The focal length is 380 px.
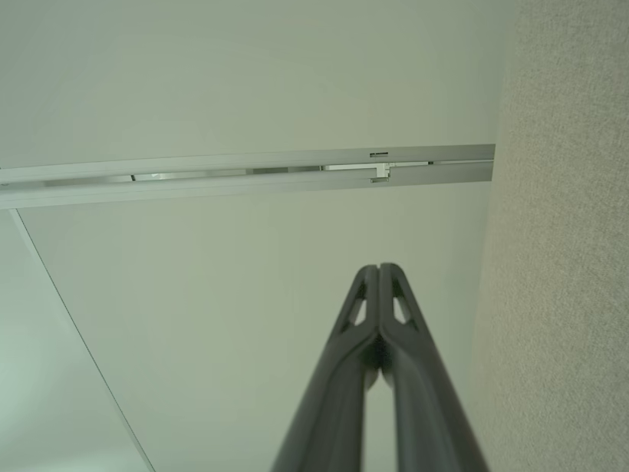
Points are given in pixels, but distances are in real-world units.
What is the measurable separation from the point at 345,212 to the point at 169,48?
375 mm

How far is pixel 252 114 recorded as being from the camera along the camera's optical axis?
2.087 feet

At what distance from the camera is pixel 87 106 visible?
0.654 metres

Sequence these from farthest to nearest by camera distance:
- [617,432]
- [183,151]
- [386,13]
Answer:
[183,151], [386,13], [617,432]

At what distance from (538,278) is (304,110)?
1.555ft

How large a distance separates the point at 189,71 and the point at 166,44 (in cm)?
4.9

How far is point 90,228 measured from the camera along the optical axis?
747mm

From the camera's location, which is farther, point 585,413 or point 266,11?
point 266,11

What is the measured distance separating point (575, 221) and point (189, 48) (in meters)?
0.595

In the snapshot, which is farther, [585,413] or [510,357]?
[510,357]

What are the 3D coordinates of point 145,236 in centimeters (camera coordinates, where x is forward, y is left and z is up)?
(73.9, 30.9, -0.1)

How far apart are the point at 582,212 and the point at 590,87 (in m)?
0.069

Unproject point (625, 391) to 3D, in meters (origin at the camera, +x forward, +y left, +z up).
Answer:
(0.160, -0.151, -0.076)

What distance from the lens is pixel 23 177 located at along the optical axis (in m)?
0.721

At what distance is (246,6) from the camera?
57.4 cm

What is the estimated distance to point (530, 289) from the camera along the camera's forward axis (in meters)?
0.257

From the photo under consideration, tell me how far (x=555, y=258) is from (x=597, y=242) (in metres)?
0.043

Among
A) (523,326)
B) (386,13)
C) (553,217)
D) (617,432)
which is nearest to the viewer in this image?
(617,432)

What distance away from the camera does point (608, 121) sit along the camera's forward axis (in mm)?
171

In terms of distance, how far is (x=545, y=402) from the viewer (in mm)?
234

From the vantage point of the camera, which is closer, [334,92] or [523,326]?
[523,326]

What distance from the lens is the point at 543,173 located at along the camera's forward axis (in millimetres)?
237

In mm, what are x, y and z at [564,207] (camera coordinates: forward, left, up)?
(211, -152, 18)
